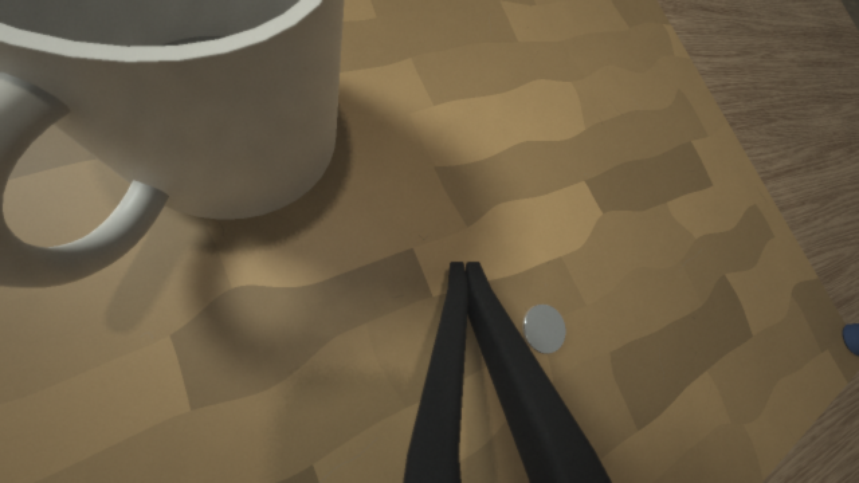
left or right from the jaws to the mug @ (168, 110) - Left
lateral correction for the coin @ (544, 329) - Right
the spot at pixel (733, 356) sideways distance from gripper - 160 millimeters right
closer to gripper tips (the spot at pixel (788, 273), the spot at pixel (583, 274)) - The spot at pixel (583, 274)
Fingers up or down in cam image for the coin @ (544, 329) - Down
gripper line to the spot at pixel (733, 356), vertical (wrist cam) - 65 millimeters down
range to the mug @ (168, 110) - 69 millimeters
